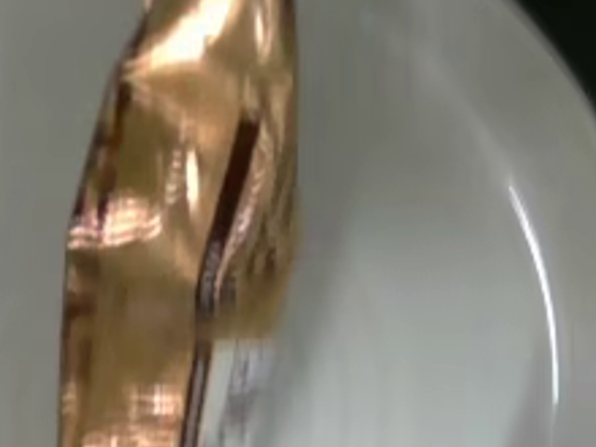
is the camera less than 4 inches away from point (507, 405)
No
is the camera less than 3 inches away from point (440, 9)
No
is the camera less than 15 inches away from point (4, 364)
Yes
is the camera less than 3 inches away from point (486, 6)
No
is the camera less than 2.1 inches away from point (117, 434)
No
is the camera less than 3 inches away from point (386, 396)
No
